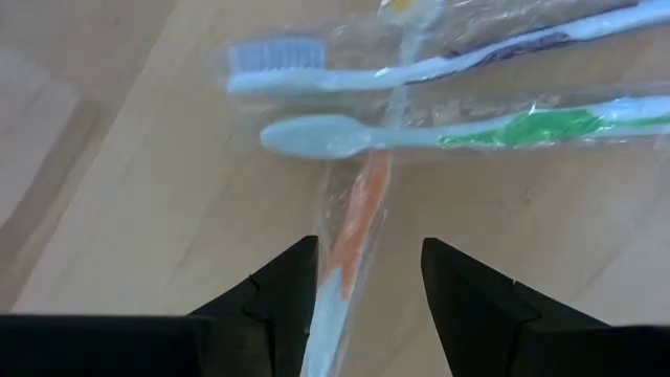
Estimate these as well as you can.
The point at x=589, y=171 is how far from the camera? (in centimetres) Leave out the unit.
13
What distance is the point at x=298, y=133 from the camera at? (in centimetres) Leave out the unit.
12
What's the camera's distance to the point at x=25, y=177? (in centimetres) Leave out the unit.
13
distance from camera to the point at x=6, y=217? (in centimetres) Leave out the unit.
13
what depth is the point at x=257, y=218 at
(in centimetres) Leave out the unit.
13
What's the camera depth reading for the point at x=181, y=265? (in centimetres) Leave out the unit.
13
